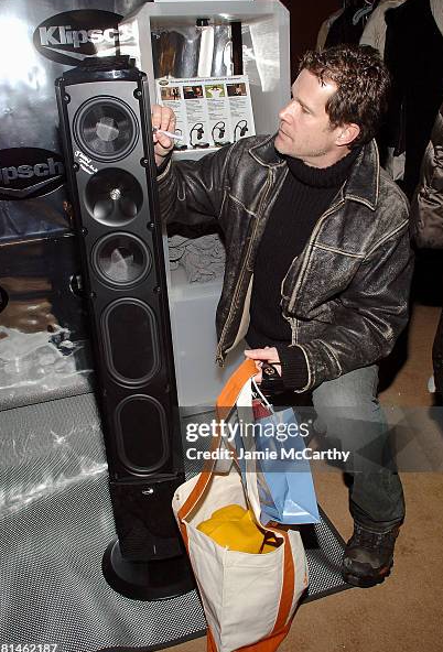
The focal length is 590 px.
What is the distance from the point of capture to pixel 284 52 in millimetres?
1920

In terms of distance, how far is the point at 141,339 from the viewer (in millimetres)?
1232

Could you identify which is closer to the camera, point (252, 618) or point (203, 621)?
point (252, 618)

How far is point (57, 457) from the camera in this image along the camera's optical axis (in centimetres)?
198

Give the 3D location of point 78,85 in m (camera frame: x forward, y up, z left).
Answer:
(1.04, 0.42, 0.25)

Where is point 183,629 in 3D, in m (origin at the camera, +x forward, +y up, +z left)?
(1.38, -0.71, 0.09)

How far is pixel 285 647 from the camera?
1337mm

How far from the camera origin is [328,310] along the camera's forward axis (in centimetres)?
147

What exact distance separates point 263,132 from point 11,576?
1605mm

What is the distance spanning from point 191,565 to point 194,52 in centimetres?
165

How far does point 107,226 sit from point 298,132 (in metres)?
0.50

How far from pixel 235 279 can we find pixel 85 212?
20.3 inches

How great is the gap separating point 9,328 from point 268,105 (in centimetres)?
126

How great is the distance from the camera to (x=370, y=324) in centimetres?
140

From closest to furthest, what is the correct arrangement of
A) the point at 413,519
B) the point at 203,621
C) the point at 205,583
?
the point at 205,583
the point at 203,621
the point at 413,519

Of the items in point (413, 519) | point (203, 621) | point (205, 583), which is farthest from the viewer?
point (413, 519)

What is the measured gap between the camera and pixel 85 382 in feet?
7.85

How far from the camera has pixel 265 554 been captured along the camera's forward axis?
3.69ft

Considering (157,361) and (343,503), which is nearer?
(157,361)

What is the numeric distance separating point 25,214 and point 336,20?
1726 mm

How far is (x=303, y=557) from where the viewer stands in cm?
120

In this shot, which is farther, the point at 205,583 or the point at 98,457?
the point at 98,457

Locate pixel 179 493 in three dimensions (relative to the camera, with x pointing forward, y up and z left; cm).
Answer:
(123, -35, 9)
